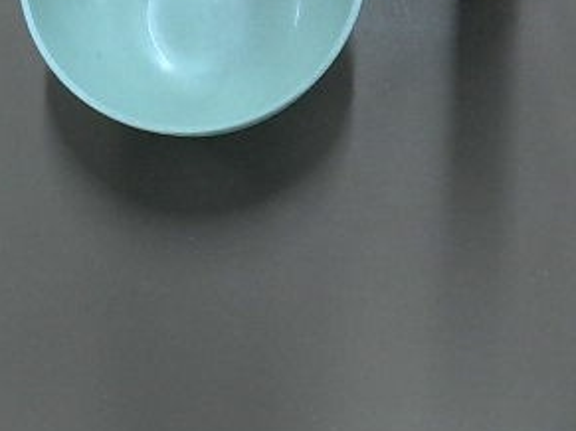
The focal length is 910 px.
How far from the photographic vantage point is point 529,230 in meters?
0.39

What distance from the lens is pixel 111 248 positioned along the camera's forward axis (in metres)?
0.40

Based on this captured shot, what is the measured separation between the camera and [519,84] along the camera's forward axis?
39.9 cm

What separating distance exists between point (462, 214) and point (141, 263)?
14.0 centimetres

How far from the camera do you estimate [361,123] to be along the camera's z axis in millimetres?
400

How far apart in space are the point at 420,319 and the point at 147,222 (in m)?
0.12

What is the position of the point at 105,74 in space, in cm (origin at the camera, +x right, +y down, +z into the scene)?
(-7.5, -5.8, 37.9)

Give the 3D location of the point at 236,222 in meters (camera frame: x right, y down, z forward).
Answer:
(-0.022, 0.003, 0.397)

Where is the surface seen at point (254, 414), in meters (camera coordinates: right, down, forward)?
(-0.014, 0.085, 0.384)

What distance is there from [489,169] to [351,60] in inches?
3.00

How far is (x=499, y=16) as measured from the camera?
15.93 inches

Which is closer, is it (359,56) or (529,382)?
(529,382)

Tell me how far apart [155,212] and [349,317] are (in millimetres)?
96

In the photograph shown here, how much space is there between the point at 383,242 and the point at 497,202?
5.1cm

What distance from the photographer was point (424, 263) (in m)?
0.39

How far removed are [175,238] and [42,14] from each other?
0.347ft

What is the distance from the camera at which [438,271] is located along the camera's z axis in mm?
389

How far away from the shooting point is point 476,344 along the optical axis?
384 millimetres

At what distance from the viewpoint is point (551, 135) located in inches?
15.57
